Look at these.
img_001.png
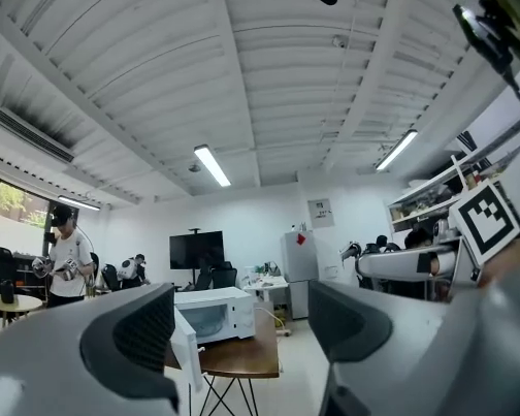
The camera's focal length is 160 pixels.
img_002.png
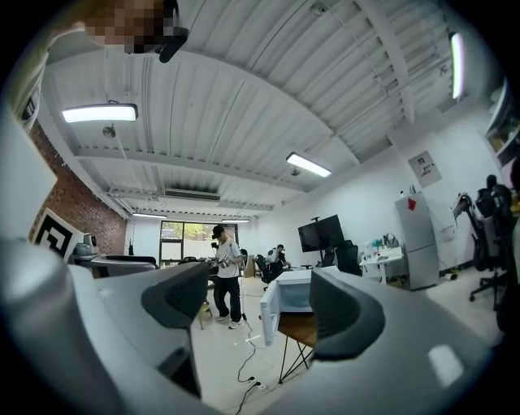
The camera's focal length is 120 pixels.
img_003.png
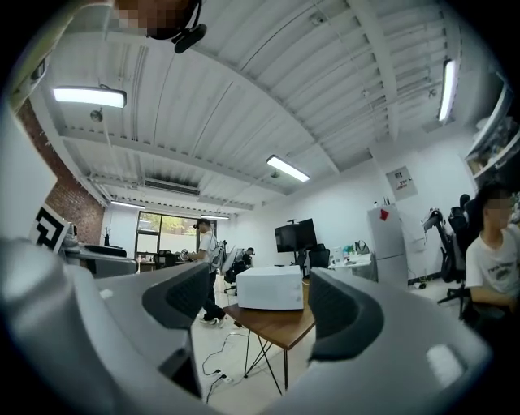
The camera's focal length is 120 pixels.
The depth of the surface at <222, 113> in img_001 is 1.96 m.
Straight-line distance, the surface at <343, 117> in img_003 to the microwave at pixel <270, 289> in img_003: 2.88 m.
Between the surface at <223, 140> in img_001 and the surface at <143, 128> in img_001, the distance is 1.30 m.
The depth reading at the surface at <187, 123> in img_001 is 1.97 m.
